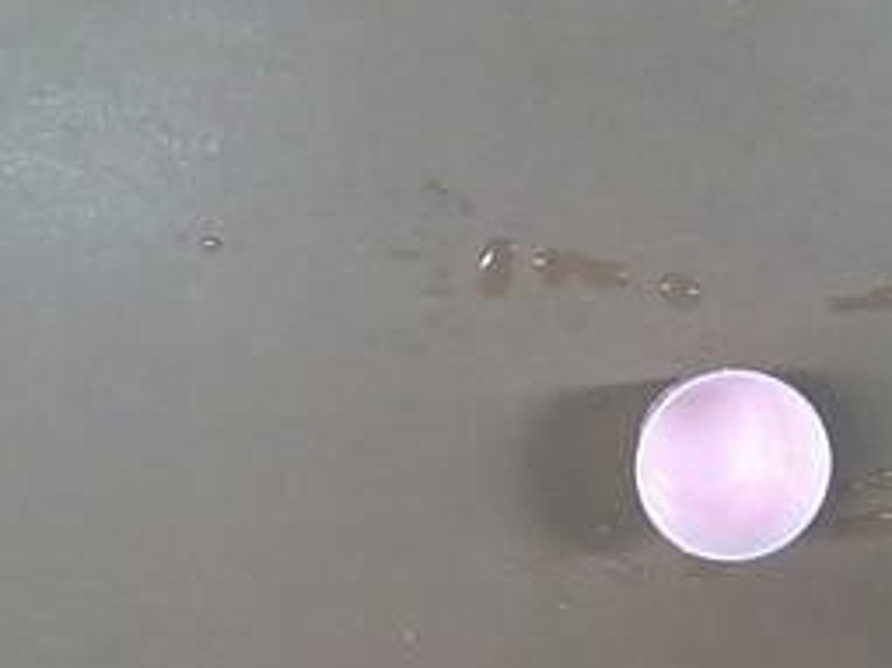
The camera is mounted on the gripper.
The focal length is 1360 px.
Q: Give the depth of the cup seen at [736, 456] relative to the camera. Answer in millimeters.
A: approx. 588 mm
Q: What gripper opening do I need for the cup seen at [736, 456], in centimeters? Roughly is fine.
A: approx. 8 cm
